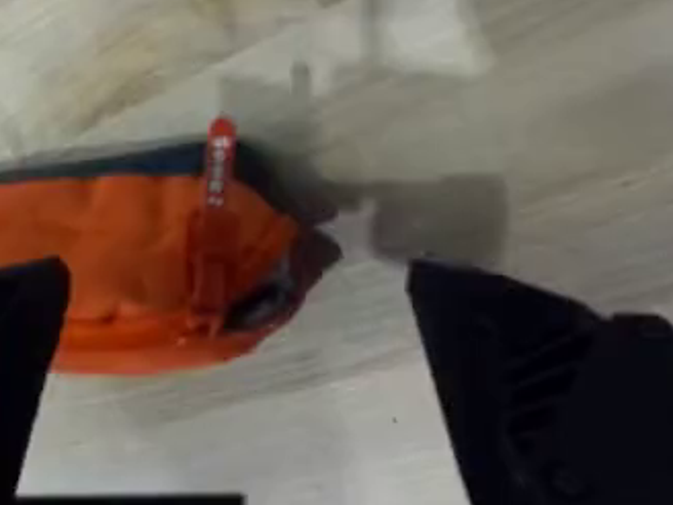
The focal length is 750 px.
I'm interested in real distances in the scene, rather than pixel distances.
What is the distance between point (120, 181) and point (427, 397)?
0.146 m

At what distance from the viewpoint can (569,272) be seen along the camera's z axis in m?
0.271

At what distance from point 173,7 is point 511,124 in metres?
0.130

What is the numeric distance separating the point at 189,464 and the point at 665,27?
26.4 centimetres

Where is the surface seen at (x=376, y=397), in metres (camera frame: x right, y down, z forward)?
(0.015, 0.058, 0.311)

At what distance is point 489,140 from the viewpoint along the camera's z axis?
10.30 inches

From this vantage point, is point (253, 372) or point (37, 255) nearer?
point (37, 255)

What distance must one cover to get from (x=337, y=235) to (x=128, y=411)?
0.144 m

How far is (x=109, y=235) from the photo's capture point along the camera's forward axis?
0.812ft

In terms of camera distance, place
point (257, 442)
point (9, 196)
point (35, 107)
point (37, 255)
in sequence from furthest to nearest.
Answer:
1. point (257, 442)
2. point (35, 107)
3. point (9, 196)
4. point (37, 255)

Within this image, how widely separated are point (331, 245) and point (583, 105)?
0.100m

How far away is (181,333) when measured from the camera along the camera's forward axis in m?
0.228

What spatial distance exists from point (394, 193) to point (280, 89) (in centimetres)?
5.7

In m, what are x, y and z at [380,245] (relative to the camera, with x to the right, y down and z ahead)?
(0.016, -0.003, 0.286)

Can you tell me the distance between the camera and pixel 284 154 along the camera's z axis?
0.283 m

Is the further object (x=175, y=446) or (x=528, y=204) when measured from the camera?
(x=175, y=446)

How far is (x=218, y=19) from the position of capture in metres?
0.271

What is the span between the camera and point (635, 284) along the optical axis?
0.874 feet

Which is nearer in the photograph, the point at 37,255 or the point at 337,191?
the point at 37,255

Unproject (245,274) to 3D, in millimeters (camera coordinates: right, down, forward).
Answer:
(-29, 7, 237)

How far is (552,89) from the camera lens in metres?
0.250

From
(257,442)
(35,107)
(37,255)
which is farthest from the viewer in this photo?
(257,442)

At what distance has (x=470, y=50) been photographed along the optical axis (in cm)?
25.2
